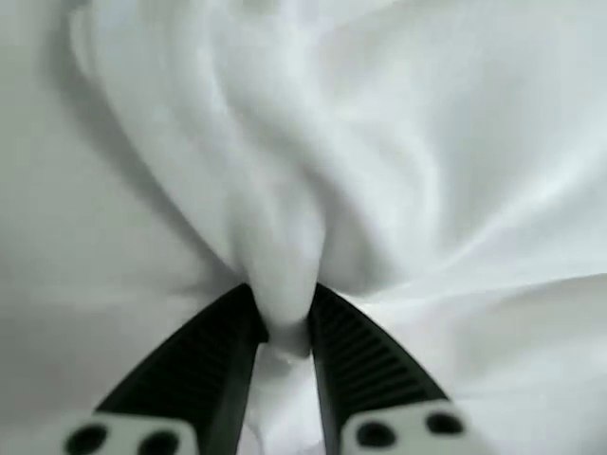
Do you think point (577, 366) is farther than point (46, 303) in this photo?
Yes

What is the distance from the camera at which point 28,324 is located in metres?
0.12

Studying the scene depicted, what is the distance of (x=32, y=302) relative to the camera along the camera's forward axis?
0.388ft

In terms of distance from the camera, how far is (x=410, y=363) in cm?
11.0

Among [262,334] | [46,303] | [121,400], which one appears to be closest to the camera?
[121,400]

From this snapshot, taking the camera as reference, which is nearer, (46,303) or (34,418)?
(46,303)

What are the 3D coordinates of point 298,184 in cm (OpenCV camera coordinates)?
(-0.2, -1.4, 14.1)

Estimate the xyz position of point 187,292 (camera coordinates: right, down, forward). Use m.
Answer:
(-0.040, 0.023, 0.150)

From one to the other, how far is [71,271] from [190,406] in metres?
0.05

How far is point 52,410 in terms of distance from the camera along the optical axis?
14.6 centimetres

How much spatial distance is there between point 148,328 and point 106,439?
6.0 cm

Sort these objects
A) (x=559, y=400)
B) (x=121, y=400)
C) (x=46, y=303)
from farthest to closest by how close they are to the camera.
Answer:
(x=559, y=400), (x=46, y=303), (x=121, y=400)

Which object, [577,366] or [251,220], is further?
[577,366]

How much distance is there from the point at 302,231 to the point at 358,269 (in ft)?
0.09

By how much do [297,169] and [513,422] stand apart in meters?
0.16

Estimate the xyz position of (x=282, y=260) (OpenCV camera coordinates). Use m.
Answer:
(-0.007, 0.011, 0.146)

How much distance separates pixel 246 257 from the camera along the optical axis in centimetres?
14.8

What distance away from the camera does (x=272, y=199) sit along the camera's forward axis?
0.467 feet

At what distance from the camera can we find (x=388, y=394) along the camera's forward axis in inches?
3.96

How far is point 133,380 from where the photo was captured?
103mm

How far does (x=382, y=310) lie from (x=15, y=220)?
0.13m

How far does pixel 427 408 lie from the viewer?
92 mm
